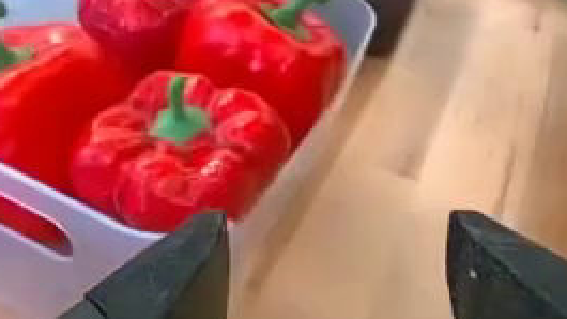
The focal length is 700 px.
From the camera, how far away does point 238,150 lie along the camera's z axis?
0.765 feet

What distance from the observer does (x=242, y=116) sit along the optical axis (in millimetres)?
242

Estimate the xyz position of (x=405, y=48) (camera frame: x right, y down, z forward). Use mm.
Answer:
(84, -77, 477)

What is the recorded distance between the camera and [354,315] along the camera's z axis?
290 millimetres

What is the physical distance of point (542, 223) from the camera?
14.07 inches

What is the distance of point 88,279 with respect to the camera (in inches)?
8.78

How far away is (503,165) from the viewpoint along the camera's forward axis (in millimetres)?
390

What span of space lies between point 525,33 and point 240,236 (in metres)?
0.361

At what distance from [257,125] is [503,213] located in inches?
6.81

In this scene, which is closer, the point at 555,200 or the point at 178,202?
the point at 178,202

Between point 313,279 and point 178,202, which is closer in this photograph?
point 178,202

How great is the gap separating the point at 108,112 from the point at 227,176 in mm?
49

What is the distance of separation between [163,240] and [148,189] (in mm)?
130

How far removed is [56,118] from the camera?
23.7 centimetres

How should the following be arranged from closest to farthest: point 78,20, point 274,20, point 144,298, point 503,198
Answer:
point 144,298
point 274,20
point 78,20
point 503,198

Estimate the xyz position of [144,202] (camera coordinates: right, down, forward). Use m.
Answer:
(-0.044, 0.013, 0.219)

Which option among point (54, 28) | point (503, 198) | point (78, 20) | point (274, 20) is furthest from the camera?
point (503, 198)

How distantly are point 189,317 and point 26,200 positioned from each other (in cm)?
14.4

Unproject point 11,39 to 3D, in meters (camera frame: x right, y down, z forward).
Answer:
(-0.101, -0.045, 0.255)

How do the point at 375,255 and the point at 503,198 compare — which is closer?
the point at 375,255

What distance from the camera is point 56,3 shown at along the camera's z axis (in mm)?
315

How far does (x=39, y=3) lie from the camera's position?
12.02 inches

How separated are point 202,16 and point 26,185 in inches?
4.97
